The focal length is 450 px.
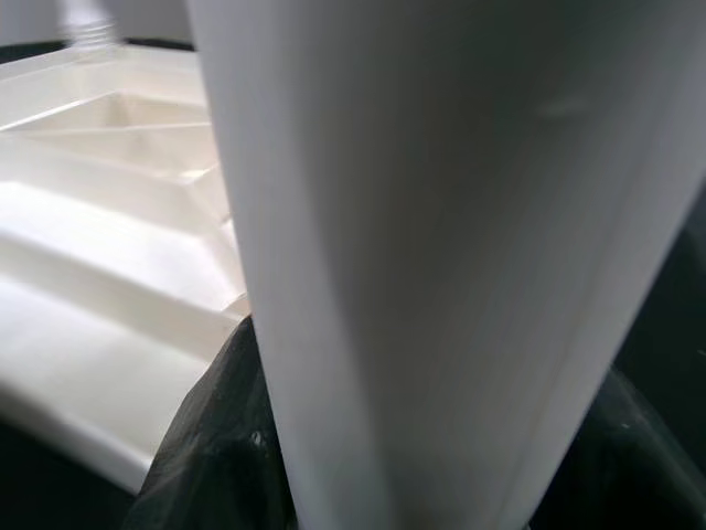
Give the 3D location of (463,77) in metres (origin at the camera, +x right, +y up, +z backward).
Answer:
(0.011, 0.017, -0.043)

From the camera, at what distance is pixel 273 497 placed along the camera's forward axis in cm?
5.9

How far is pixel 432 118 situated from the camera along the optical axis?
0.045 meters

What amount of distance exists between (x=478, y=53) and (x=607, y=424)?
0.049m

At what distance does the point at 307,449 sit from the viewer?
0.059 meters

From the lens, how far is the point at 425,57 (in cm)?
4.2

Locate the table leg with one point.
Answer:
(440,253)

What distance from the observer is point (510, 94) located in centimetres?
4.4

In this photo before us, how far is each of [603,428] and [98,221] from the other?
0.832 ft

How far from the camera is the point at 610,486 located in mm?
57

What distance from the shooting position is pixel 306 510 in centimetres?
6.3

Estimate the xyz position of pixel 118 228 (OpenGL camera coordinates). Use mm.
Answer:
(-123, 16, -236)

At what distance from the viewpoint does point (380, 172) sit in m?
0.048

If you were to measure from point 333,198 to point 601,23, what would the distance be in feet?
0.099
